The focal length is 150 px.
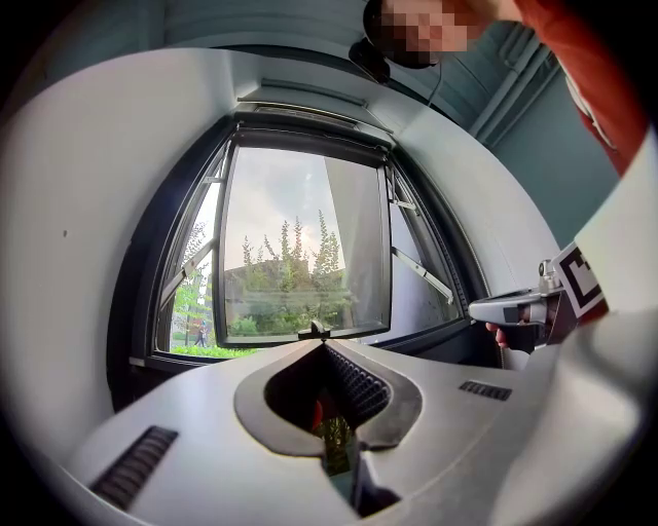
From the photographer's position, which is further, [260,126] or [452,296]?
[260,126]

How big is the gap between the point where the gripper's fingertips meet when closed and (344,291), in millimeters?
517

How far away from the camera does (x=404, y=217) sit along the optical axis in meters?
0.593

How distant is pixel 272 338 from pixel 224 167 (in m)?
0.633

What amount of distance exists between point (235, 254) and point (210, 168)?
0.286 m

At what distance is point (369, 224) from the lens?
0.662 m

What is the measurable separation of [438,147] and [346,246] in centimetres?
53.2

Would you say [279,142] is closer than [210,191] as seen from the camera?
No

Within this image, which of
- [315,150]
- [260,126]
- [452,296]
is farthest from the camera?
[315,150]

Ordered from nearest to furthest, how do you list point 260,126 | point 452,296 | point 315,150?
1. point 452,296
2. point 260,126
3. point 315,150

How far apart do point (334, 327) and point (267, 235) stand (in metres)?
0.438

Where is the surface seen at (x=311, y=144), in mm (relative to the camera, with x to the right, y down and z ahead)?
(-63, -485, 550)

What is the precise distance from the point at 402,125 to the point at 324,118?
64.8 cm

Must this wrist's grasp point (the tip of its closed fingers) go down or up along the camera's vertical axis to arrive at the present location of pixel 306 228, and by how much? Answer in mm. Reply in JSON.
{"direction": "up", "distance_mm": 179}

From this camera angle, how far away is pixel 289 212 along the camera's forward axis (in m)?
0.560

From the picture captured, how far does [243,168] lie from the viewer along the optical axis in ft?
1.677

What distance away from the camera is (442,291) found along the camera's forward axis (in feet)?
1.338

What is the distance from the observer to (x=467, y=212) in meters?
0.371

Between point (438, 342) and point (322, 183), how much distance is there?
64.7 centimetres

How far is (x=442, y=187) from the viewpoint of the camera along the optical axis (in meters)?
0.447

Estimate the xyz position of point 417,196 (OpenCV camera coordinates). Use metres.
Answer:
(0.323, -0.231, 0.481)

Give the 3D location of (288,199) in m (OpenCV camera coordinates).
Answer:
(-0.145, -0.236, 0.560)

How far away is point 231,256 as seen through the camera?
1.628 ft

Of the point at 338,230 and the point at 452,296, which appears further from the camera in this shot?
the point at 338,230

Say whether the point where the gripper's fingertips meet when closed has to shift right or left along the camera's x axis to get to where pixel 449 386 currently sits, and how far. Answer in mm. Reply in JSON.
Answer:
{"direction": "right", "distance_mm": 42}

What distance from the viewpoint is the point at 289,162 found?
0.565 metres

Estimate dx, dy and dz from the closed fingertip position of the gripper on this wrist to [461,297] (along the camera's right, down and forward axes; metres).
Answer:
(0.355, 0.043, 0.228)
